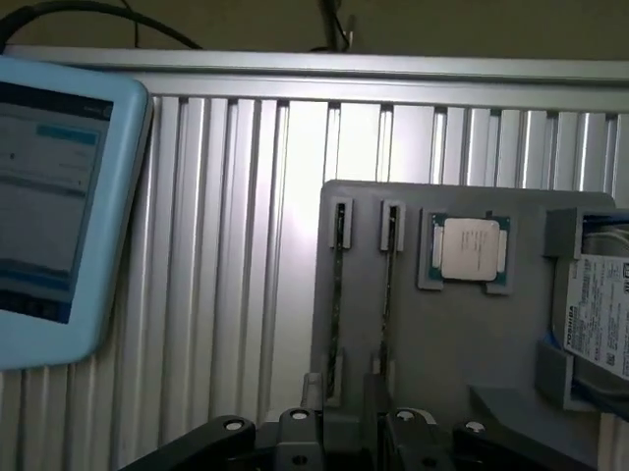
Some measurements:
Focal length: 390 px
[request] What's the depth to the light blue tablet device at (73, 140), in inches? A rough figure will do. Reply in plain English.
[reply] Around 11 inches.
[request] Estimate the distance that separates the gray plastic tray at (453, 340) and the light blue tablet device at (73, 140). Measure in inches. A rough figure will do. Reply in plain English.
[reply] Roughly 12 inches in a straight line.
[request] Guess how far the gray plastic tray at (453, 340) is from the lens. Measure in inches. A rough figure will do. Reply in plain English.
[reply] 11 inches.
